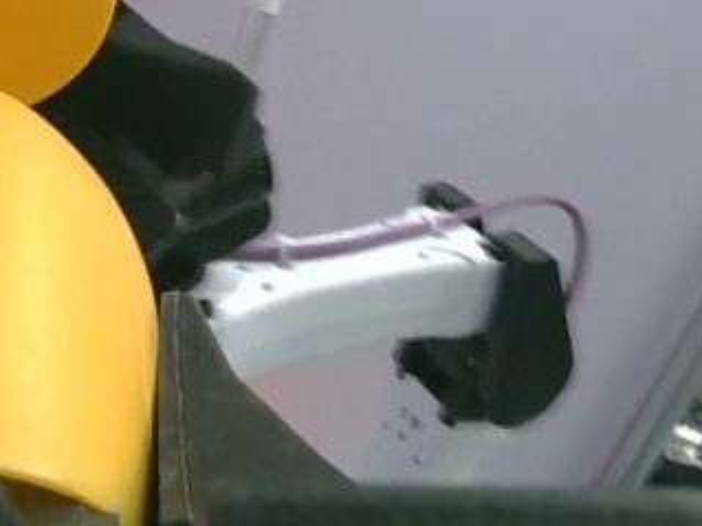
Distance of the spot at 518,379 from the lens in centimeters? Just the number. 57.0
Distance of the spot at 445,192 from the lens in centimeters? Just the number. 58.6
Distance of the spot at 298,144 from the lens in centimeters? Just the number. 90.5
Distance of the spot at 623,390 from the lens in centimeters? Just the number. 101.1
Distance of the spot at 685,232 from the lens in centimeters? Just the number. 94.9
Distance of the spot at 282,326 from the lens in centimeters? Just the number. 46.7
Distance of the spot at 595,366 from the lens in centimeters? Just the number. 100.0
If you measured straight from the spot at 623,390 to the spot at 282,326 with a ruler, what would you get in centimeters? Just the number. 62.5
